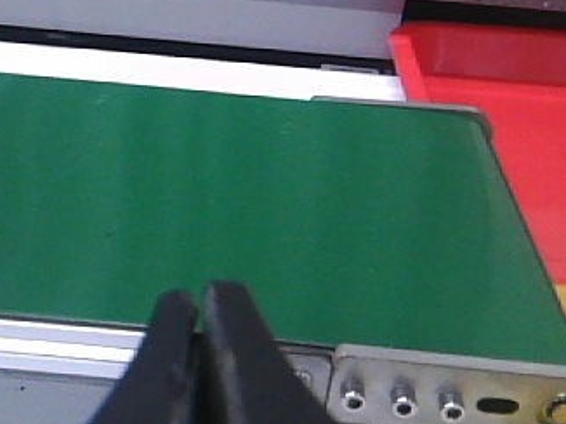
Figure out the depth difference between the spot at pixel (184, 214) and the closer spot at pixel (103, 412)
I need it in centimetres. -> About 21.9cm.
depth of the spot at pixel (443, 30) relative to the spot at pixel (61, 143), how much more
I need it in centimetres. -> Just about 21.4cm.
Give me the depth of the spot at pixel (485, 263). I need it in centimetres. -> About 30.1cm.
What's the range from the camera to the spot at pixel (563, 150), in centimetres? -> About 50.7cm from the camera.
